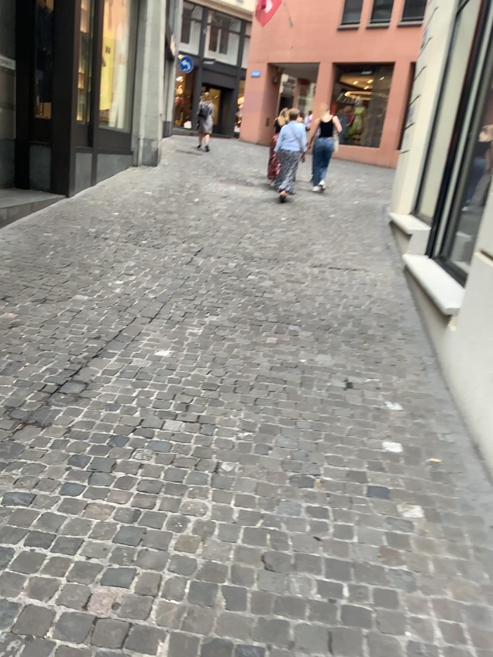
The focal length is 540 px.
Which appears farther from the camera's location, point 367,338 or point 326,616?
point 367,338

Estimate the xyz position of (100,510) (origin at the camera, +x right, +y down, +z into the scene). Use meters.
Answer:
(-0.54, 0.71, 2.03)

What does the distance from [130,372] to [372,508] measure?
165 cm

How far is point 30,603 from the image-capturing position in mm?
1600

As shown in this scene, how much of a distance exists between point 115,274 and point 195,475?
9.66 feet

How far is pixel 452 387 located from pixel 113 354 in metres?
2.14

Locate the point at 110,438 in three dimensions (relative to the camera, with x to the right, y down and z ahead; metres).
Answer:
(-0.63, 0.55, 2.53)

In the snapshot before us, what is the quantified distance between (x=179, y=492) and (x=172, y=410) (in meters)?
0.70

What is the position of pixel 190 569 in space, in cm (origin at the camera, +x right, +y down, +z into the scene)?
(-18, 82, 180)

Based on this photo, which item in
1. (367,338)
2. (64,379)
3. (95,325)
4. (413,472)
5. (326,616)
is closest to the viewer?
(326,616)

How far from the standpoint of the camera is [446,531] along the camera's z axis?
2.13 m

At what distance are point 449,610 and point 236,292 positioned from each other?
3431 mm

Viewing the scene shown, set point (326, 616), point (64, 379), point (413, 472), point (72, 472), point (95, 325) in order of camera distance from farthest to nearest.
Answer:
point (95, 325)
point (64, 379)
point (413, 472)
point (72, 472)
point (326, 616)

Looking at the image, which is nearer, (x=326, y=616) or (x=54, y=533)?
(x=326, y=616)

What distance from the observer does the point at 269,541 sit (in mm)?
1976

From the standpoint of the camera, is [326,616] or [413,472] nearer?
[326,616]

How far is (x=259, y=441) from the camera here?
265cm

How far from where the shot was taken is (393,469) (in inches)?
98.9

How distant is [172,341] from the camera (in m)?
3.77

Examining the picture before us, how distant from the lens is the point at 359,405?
10.3 ft

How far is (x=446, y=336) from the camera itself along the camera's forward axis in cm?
370

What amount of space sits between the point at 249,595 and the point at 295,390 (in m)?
1.62

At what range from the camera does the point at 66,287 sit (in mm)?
4469
